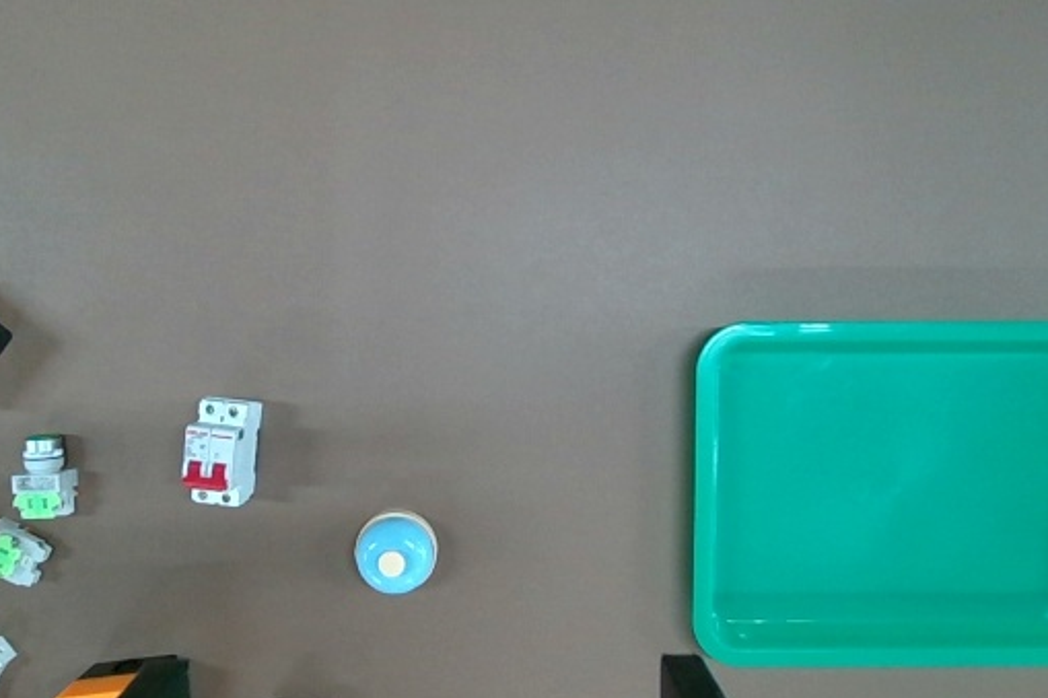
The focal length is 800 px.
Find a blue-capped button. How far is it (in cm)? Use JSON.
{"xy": [398, 542], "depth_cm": 59.8}
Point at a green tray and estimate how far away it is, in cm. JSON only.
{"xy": [915, 486], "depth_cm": 62.1}
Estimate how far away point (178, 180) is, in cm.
61.4
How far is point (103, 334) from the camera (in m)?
0.624
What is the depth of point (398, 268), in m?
0.617
